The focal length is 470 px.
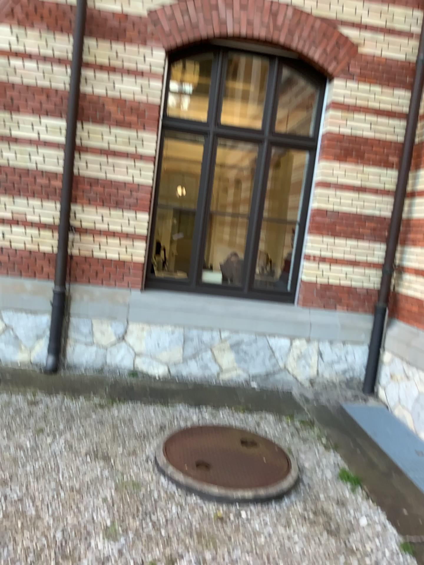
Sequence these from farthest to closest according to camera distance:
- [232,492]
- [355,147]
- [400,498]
[355,147]
[400,498]
[232,492]

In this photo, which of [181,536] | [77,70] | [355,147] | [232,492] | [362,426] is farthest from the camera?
[355,147]

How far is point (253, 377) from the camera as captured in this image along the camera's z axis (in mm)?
4855

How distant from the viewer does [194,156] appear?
491cm

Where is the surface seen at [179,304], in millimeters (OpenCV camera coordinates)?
(-328, 287, 4738)

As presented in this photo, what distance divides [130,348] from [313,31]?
3694mm

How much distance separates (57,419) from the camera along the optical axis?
11.7 ft

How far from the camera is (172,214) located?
196 inches

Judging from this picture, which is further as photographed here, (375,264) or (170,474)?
(375,264)

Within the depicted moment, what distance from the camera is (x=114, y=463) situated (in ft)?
9.86

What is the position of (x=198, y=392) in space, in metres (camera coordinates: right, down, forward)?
(-0.12, 1.12, 4.47)

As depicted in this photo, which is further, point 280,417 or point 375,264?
point 375,264

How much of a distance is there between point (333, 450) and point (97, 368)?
238 centimetres

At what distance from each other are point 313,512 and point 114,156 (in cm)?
351

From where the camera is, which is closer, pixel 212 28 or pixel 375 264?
pixel 212 28

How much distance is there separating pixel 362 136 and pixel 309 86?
0.78 metres

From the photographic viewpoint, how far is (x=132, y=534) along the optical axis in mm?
2369

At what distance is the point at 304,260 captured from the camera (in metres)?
4.91

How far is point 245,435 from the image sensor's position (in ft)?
11.3

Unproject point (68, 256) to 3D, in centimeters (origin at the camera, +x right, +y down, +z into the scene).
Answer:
(-141, -20, 461)

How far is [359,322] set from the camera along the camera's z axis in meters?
4.94

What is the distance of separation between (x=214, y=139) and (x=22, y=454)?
3448 mm

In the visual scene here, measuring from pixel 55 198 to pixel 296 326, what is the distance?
9.00 feet
